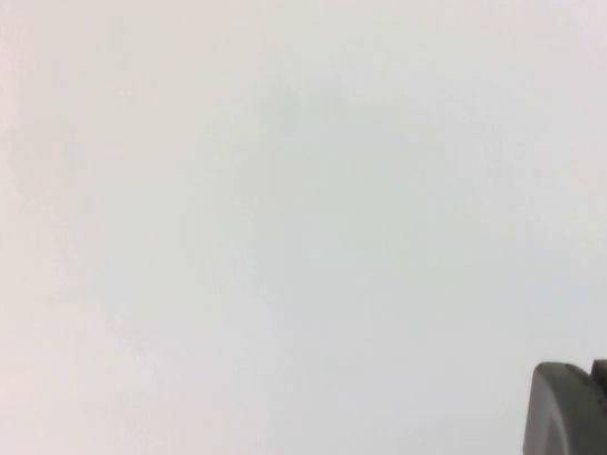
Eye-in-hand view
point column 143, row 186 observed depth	36.7 cm.
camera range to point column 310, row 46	36.0 cm.
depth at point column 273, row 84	36.2 cm.
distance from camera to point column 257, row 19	36.0 cm.
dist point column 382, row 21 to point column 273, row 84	6.6 cm.
